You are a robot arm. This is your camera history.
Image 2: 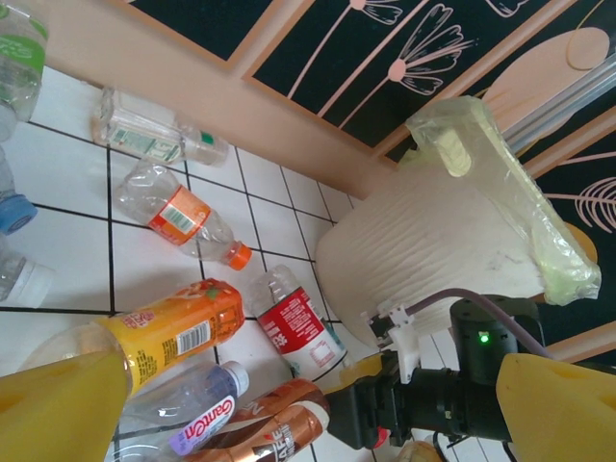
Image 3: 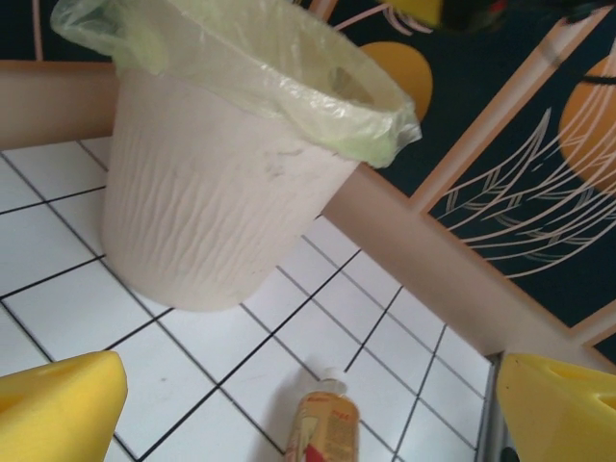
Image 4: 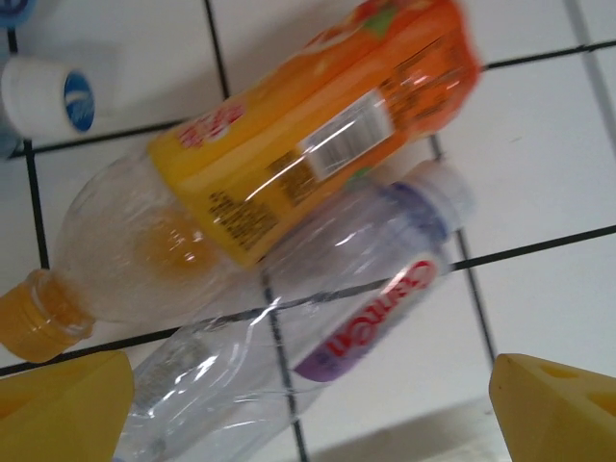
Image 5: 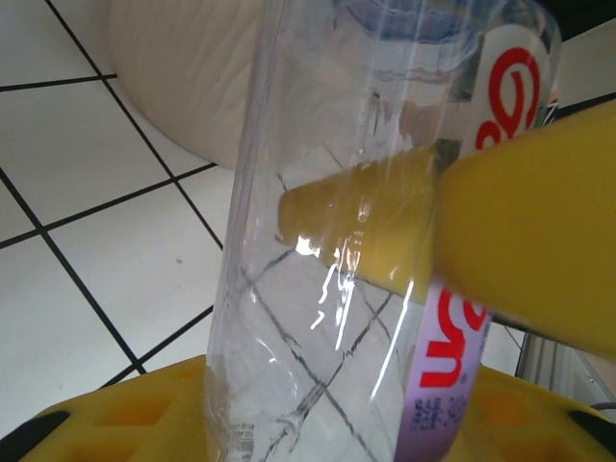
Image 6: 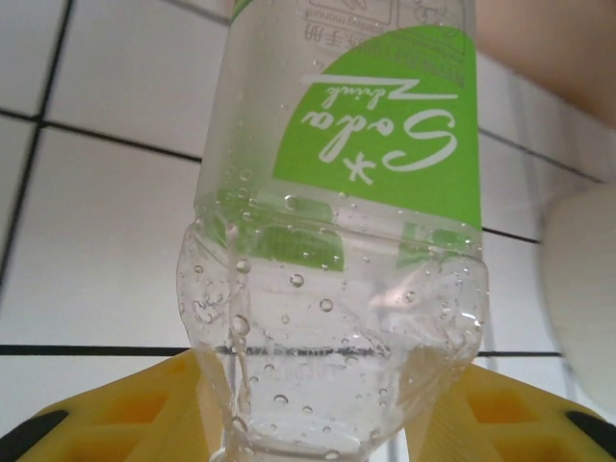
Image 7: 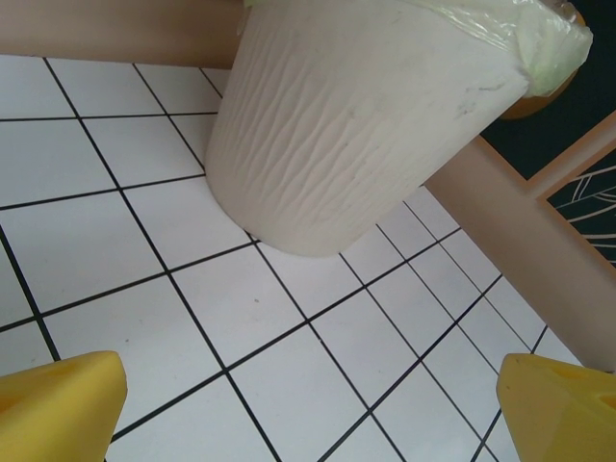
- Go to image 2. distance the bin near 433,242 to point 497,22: 0.381 meters
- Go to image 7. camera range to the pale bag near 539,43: 0.246 meters
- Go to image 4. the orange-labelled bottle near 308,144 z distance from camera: 0.133 meters
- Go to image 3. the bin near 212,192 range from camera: 0.318 meters
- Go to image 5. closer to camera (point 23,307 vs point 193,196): Point 23,307
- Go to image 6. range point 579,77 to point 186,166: 0.473 meters
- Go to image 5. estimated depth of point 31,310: 0.209 meters
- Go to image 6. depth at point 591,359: 0.305 meters
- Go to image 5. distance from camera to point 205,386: 0.073 meters
